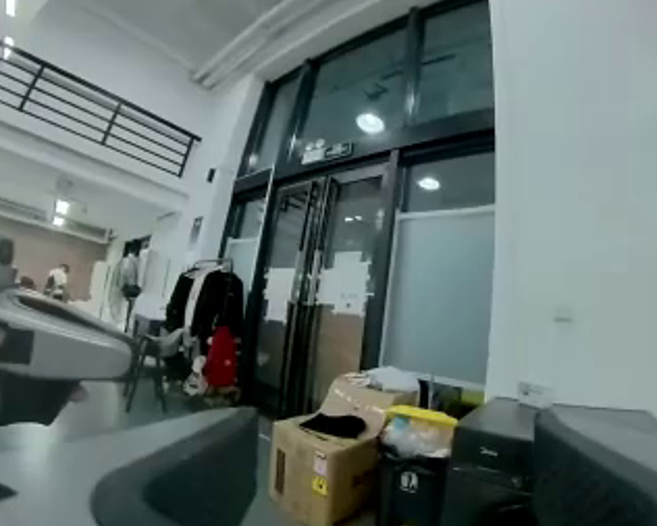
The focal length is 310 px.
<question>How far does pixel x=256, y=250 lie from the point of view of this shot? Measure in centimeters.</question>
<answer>Roughly 336.8 cm.</answer>
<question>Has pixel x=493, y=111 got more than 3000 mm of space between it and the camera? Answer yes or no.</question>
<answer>no</answer>
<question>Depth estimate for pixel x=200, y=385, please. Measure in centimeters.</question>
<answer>Somewhere near 281.6 cm.</answer>
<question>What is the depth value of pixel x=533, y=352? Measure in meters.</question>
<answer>It's roughly 1.301 m from the lens.</answer>
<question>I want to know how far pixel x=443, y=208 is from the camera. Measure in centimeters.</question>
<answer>About 216.9 cm.</answer>
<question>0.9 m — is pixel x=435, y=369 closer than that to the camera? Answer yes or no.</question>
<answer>no</answer>
